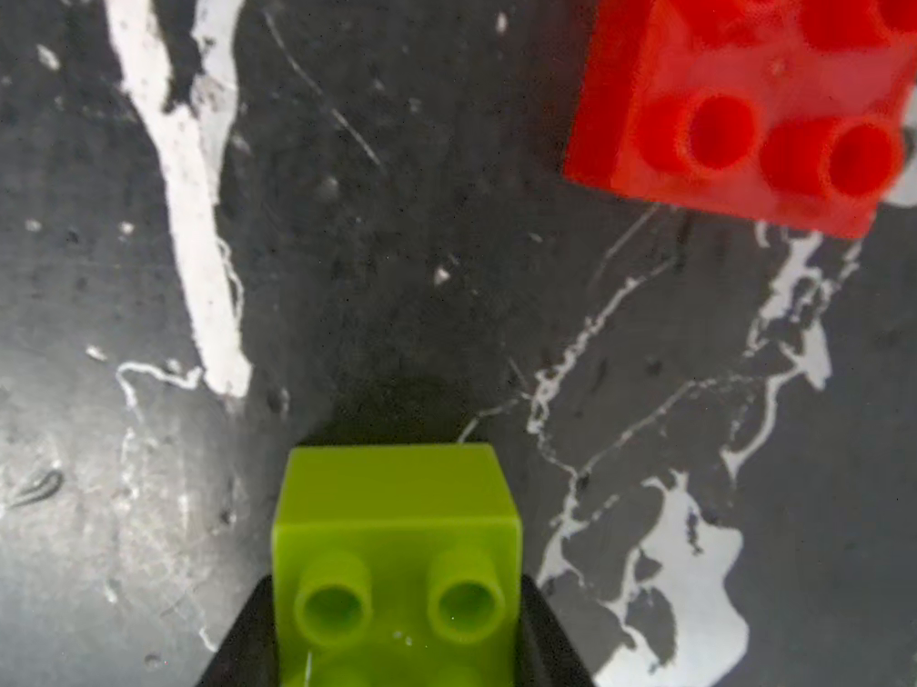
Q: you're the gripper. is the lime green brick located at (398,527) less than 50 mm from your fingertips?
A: Yep.
